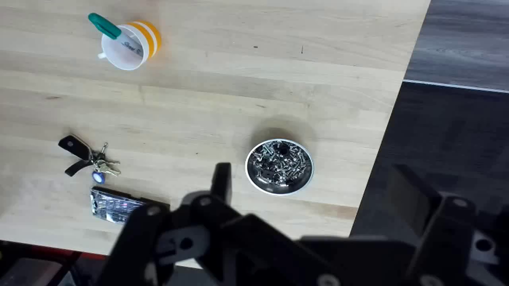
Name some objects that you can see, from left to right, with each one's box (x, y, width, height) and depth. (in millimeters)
- green marker: [88, 13, 55, 45]; 438 mm
- black smartphone: [90, 186, 79, 38]; 764 mm
- yellow white mug: [98, 21, 63, 49]; 501 mm
- metal bowl: [245, 139, 69, 57]; 647 mm

